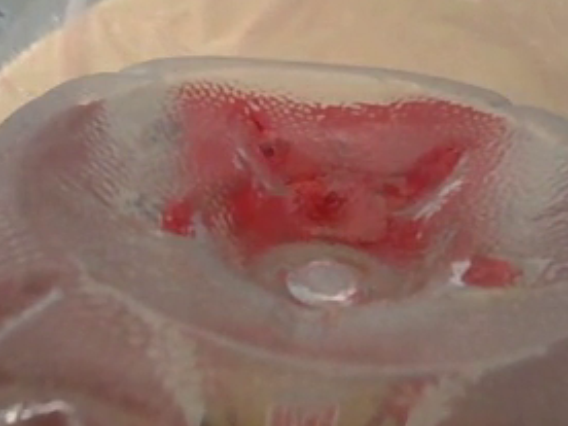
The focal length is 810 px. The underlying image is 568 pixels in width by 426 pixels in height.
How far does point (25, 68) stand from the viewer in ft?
0.845

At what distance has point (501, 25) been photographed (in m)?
0.220

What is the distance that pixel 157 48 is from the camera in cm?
26.9

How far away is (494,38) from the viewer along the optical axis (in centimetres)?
22.8

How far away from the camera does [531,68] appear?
8.86 inches
